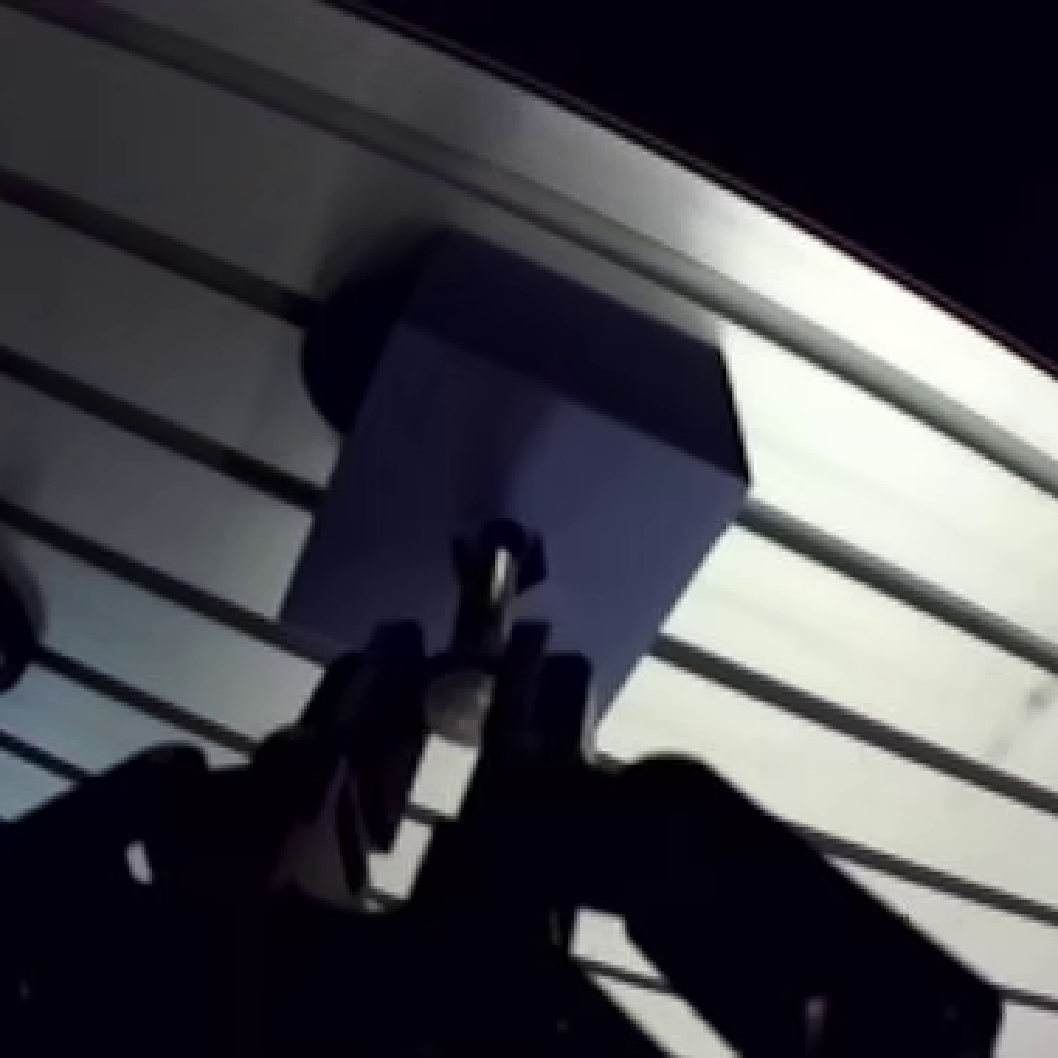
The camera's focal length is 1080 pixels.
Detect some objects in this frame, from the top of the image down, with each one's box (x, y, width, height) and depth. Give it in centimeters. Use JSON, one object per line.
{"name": "gray metal box", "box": [284, 236, 464, 459], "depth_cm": 19.5}
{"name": "black plastic part", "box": [301, 245, 127, 188], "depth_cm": 24.8}

